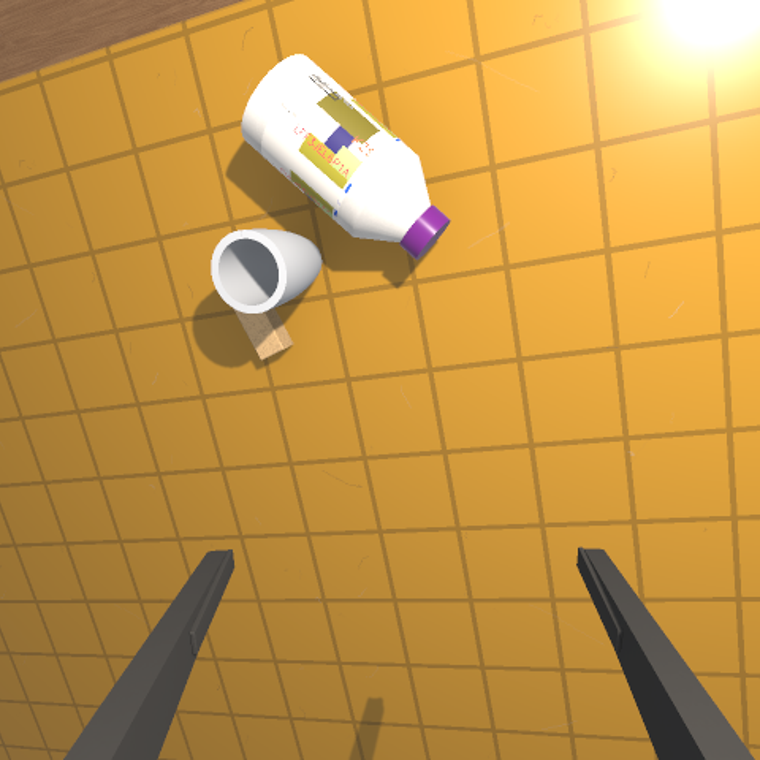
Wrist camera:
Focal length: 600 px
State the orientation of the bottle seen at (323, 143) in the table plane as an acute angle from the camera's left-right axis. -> 39 degrees
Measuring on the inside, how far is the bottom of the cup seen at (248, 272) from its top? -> 7.1 cm
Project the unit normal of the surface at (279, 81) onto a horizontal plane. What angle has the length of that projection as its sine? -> 26 degrees
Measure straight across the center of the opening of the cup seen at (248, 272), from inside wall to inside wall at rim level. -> 3.7 cm
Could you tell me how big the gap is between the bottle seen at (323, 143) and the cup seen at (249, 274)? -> 2.4 cm
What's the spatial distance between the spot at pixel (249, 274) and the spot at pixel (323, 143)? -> 9.6 cm
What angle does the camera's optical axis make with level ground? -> 67 degrees
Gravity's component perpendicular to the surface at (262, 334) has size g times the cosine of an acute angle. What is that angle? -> 0 degrees
